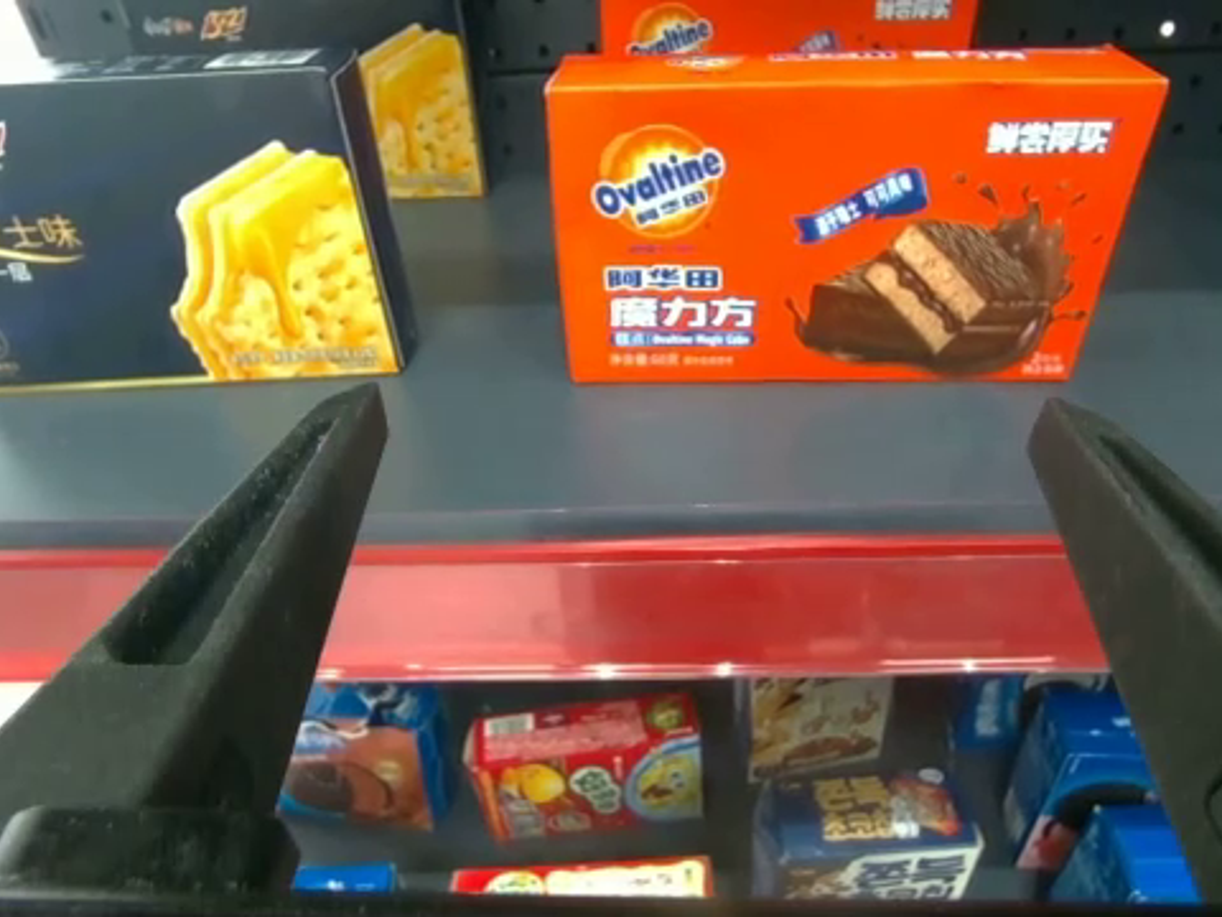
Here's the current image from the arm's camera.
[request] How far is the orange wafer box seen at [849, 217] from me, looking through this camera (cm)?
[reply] Roughly 25.5 cm
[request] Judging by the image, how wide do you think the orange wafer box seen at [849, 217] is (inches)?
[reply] Roughly 4.0 in
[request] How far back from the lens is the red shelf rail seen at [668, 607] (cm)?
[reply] Roughly 23.7 cm
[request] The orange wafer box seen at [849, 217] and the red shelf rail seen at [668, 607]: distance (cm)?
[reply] Roughly 13.1 cm
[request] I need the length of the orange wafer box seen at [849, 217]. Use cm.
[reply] Roughly 17.2 cm
